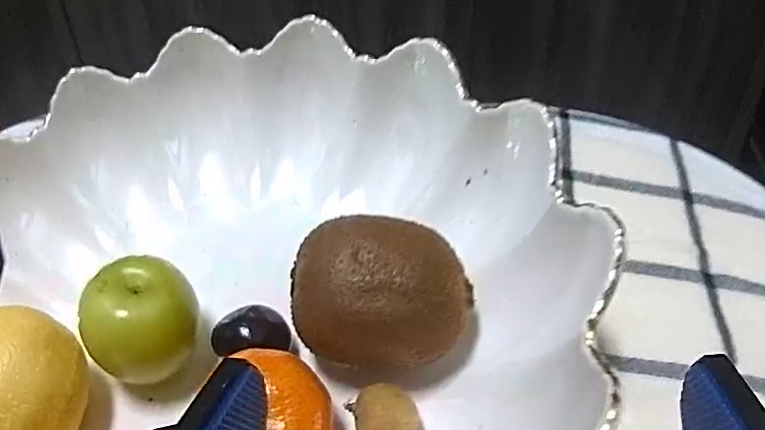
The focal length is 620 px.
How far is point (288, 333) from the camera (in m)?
0.221
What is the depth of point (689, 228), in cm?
29.3
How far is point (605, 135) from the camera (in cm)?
34.0
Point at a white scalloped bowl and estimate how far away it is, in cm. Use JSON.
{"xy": [204, 161], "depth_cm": 28.4}
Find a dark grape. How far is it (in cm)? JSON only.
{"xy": [254, 325], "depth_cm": 21.2}
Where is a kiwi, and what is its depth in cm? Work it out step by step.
Location: (382, 298)
Opposite edges: (290, 278), (471, 308)
Span in pixels = sqrt((471 - 290)^2 + (308 - 278)^2) = 183 px
Physical span: about 6.4 cm
Depth = focal length * physical span / span in pixels = 620 * 6.4 / 183 = 21.7 cm
